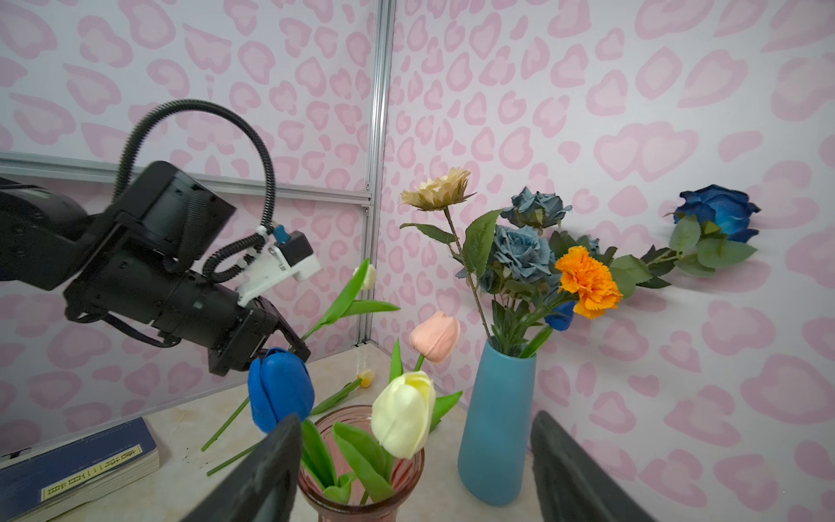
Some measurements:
Is the fingertip distance to the pink tulip at (x=436, y=334) shorter than 300 mm? Answer yes or no. -> yes
Is the fingertip distance to the blue tulip at (x=282, y=396) shorter than 170 mm? Answer yes or no. -> yes
Is the fingertip distance to the cream-white tulip at (x=404, y=405) shorter than 30 mm? Answer yes or no. -> no
